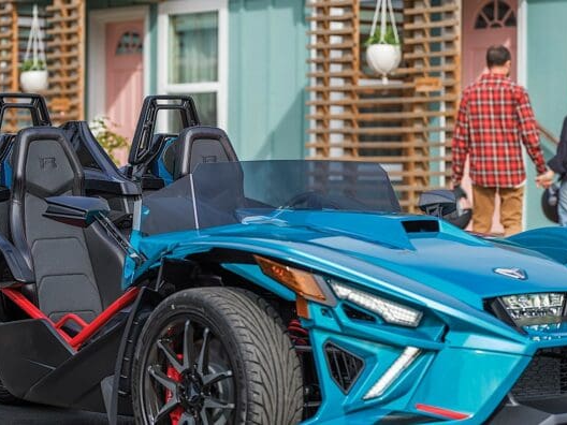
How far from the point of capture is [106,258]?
6988 millimetres

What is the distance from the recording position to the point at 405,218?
5.25 m

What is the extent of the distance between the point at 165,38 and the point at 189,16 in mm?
389

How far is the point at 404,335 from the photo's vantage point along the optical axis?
442 cm

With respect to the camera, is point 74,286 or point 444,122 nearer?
point 74,286

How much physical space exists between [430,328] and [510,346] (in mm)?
252

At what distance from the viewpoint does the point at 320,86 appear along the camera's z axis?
14769mm

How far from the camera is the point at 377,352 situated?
175 inches

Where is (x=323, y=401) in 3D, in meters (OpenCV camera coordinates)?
(0.13, 0.60, 4.58)

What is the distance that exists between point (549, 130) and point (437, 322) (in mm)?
9238

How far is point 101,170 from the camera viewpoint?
7.42 m

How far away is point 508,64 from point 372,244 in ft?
23.2

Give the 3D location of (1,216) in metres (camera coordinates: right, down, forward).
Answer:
(-1.38, 0.02, 7.12)

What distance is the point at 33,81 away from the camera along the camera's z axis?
1748 cm

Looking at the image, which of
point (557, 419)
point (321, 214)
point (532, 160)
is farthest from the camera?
point (532, 160)

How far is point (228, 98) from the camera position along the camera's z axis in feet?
52.3

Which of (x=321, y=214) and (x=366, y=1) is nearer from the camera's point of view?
(x=321, y=214)

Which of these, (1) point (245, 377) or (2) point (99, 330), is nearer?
(1) point (245, 377)

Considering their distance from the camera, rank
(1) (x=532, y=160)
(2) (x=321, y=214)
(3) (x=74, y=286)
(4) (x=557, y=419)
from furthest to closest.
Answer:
(1) (x=532, y=160), (3) (x=74, y=286), (2) (x=321, y=214), (4) (x=557, y=419)

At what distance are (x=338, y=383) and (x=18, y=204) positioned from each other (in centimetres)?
290

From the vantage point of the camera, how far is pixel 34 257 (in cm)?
696

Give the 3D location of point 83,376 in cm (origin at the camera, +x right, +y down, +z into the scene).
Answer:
(-79, 65, 573)

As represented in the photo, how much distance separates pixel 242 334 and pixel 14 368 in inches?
76.3
